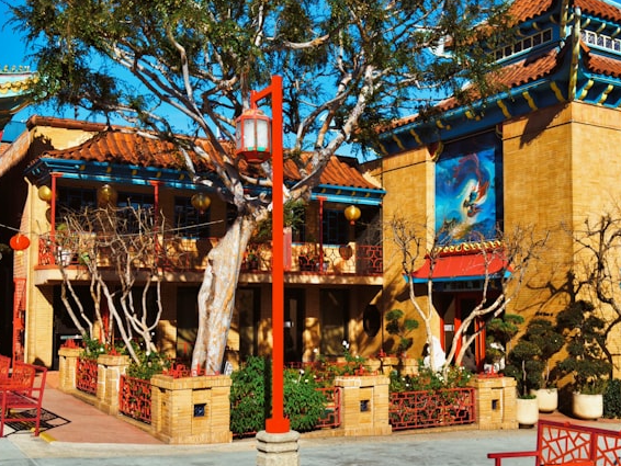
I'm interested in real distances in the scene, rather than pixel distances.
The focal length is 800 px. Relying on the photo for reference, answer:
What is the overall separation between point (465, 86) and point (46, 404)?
576 inches

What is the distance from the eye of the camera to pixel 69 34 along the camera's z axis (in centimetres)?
1386

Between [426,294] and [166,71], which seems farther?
[426,294]

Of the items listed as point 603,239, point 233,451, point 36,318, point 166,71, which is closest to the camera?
point 233,451

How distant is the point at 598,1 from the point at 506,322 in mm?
9691

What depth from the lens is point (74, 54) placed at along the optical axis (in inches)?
575

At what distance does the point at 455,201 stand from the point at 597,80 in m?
5.53

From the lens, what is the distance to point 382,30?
15.1m

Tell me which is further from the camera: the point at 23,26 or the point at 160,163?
the point at 160,163

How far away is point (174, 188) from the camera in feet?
79.0

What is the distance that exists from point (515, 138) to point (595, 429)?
46.6 feet

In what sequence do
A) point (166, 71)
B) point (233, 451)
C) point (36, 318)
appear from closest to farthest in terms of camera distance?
point (233, 451) < point (166, 71) < point (36, 318)

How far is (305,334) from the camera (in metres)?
26.3

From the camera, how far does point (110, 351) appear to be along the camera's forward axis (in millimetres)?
19166

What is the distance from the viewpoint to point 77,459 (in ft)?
38.3

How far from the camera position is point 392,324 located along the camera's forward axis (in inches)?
939

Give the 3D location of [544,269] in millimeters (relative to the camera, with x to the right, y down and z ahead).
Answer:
(5816, 899, 19670)

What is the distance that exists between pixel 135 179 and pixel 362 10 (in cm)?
1052

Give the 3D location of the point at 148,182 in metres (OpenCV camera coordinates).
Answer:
(-4.53, -1.41, 22.77)

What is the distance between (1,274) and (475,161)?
51.0ft

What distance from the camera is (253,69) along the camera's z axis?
1498 cm

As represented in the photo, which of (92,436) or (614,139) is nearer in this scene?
(92,436)

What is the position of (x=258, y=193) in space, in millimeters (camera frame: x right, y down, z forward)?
(-1066, -811, 16612)
